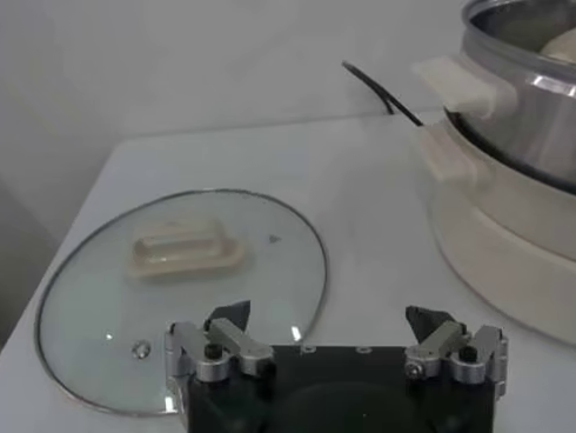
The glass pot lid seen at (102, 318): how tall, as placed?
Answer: It's 6.0 centimetres tall.
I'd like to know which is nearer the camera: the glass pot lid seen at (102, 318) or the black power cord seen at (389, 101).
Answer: It's the glass pot lid.
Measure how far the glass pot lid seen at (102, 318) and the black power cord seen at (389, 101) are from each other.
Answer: They're about 54.3 centimetres apart.
